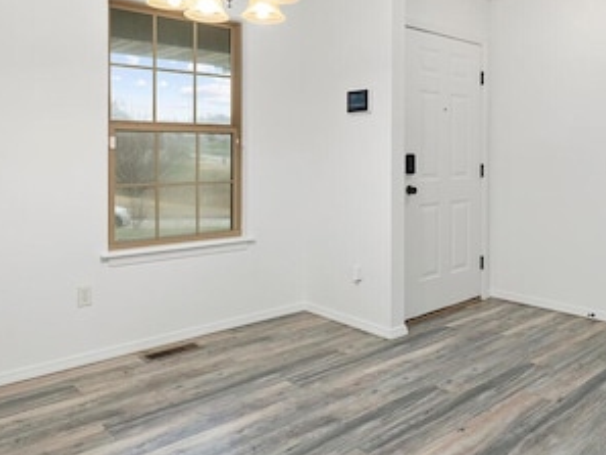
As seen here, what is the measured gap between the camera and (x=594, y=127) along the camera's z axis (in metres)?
3.81

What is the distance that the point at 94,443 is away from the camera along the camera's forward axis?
9.07 ft

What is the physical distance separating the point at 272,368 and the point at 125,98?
1.91 metres

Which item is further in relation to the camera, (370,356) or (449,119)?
(449,119)

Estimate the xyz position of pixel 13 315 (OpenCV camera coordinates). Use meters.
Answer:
(-1.51, 0.44, 3.47)

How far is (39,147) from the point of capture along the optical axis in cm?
343

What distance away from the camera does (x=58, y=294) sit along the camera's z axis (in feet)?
11.8

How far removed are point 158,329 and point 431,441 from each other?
81.4 inches

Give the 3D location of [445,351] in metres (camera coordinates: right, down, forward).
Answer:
(0.92, 0.77, 3.53)

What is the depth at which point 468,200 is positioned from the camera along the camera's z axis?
4.51 metres

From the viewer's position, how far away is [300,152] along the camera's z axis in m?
4.45

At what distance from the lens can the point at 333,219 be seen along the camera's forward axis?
4.27m

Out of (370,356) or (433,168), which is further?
(433,168)

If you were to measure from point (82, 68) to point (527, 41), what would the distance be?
3.20 metres

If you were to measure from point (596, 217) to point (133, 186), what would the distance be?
3257 millimetres

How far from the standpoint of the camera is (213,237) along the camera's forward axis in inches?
164

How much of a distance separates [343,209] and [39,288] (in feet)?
6.24

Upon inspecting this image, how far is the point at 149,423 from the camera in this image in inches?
115

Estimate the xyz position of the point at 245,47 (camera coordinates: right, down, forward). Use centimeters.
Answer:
(-39, -132, 411)

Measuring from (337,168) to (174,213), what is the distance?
3.81 feet
